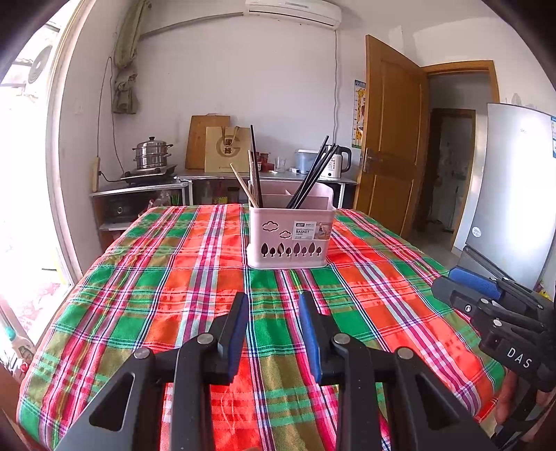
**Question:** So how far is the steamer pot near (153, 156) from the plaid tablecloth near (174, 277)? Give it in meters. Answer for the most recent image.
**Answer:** 1.246

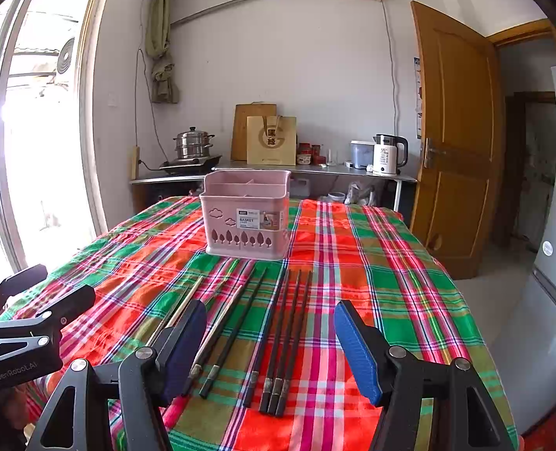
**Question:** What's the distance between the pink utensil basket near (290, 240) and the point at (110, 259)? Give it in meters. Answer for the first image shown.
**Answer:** 0.359

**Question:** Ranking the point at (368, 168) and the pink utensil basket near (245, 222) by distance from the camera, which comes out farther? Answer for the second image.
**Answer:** point at (368, 168)

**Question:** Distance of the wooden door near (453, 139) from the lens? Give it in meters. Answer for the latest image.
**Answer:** 1.122

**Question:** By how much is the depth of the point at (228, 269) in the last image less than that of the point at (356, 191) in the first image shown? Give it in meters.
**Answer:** 1.079

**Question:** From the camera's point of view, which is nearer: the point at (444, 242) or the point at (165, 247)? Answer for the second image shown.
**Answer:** point at (165, 247)

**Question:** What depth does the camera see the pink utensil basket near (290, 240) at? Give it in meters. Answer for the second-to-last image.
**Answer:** 0.362

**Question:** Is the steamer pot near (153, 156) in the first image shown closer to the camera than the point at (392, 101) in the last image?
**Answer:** yes

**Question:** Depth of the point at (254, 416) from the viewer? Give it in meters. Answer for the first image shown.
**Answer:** 0.145

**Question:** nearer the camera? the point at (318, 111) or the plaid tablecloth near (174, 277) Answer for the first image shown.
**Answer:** plaid tablecloth near (174, 277)

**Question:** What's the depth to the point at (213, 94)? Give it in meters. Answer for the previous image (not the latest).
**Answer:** 1.341

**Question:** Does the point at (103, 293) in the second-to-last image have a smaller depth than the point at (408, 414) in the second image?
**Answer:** no

